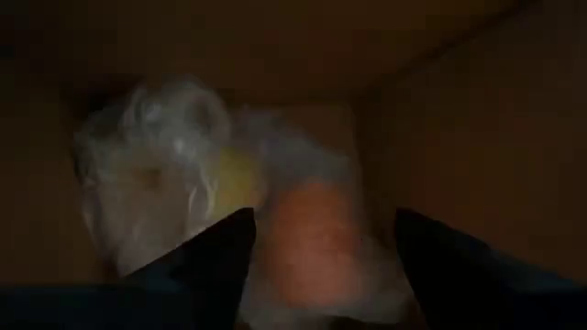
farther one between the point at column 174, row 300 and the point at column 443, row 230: point at column 443, row 230
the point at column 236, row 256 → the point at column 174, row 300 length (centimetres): 3
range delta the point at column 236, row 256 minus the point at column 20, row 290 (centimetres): 5
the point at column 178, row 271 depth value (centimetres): 6
